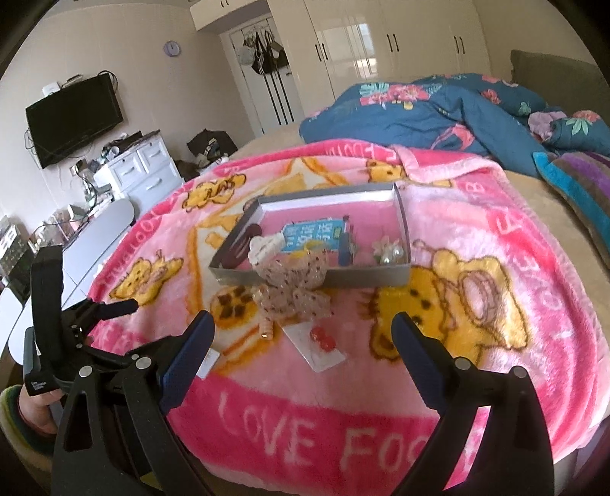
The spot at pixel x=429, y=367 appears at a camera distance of 0.072 m.
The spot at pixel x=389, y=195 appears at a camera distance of 0.437 m.
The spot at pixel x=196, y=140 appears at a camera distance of 2.063 m.
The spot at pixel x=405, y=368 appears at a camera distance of 0.199 m.
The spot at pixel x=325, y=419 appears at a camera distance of 0.180 m.
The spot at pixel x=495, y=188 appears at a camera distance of 0.378 m.
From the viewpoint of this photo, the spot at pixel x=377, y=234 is 0.371 m away.
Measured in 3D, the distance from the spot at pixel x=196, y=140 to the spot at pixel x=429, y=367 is 2.593 m.
